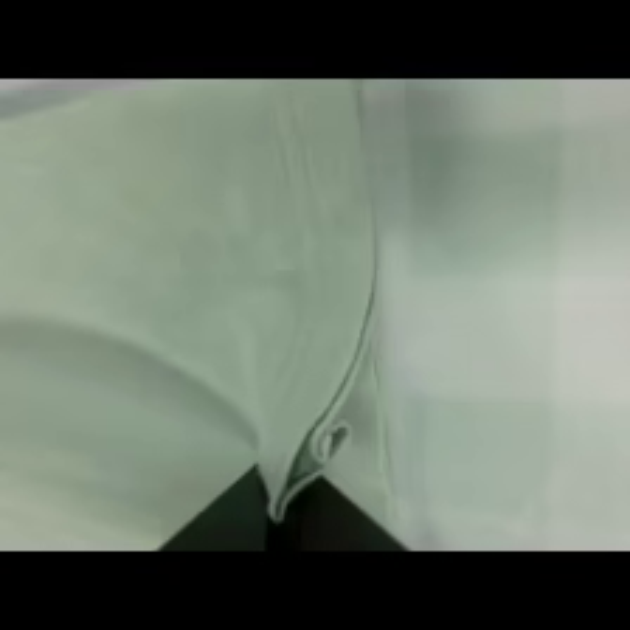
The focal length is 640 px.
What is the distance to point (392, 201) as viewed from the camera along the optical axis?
0.640ft

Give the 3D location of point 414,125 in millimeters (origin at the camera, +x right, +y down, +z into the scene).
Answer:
(41, -65, 185)

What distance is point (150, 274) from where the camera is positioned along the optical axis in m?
0.228

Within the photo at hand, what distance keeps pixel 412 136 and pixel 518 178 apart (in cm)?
3.2

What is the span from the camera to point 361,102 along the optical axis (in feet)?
0.620

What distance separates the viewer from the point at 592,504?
20.3cm

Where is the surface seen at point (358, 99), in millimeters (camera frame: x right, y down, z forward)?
(25, -73, 189)

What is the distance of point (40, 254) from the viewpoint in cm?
24.2

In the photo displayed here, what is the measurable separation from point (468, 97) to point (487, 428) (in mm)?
102

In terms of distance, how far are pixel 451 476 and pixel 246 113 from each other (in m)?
0.137

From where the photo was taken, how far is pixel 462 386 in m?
0.207

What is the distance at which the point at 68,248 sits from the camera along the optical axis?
23.7cm

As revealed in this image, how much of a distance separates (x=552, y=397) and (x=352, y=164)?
94mm

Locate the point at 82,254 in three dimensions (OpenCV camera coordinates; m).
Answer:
(-0.070, -0.035, 0.235)

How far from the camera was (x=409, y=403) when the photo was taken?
0.711 ft

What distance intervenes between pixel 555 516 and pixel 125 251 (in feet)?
0.560

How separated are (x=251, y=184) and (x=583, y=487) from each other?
14.2 centimetres

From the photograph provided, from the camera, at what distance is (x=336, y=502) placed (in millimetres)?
157
